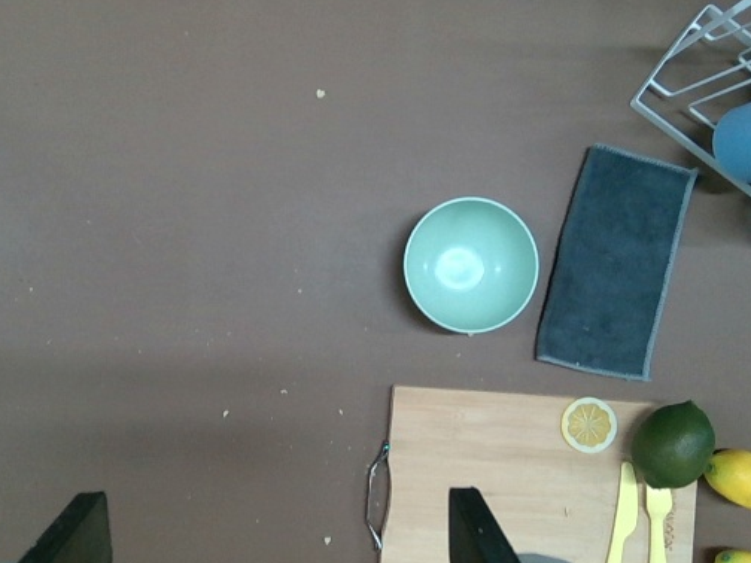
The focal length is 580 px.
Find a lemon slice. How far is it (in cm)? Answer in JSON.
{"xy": [589, 420], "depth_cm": 60.3}
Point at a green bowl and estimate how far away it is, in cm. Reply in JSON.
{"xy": [470, 267], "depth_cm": 60.4}
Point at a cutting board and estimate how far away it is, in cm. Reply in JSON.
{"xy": [496, 443], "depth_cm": 60.4}
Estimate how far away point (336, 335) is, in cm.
61.4
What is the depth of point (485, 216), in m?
0.584
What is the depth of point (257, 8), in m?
0.618
